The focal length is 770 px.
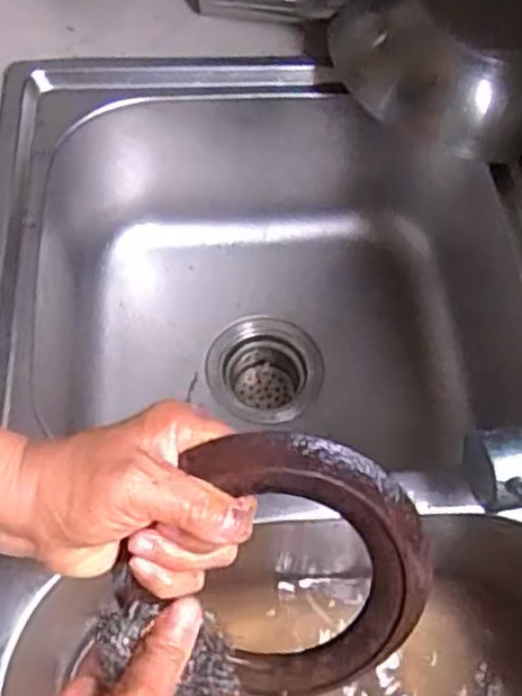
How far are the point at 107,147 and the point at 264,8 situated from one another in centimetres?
18.8

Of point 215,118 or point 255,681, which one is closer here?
point 255,681

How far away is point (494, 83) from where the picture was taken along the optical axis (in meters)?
0.59

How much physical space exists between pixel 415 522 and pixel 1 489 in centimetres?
19.1

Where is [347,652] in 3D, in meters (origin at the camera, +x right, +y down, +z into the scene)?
(0.043, 0.152, 0.396)

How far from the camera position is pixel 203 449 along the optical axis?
1.183 ft

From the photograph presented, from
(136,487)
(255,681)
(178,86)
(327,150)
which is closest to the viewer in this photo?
(136,487)

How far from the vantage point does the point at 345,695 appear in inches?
22.79

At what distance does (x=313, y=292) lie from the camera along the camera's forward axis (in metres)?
0.77

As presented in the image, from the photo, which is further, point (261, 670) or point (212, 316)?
point (212, 316)

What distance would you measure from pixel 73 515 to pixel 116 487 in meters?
0.02

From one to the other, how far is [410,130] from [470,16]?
10.5cm

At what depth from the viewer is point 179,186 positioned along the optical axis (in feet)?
2.56

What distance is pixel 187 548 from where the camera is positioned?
360 mm

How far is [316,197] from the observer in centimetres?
77.7

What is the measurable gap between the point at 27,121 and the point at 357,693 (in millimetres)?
511

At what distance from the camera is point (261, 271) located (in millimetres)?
773

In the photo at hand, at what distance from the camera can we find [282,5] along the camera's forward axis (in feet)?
2.18

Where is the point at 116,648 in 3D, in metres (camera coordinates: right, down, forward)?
(-0.066, 0.137, 0.363)

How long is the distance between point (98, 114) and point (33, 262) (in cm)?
16.0

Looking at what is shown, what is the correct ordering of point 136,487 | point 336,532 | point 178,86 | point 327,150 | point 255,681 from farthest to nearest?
point 327,150 > point 178,86 > point 336,532 > point 255,681 > point 136,487

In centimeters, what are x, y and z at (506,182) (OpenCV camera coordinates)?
(20.7, -13.9, 64.3)

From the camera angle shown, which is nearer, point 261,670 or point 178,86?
point 261,670
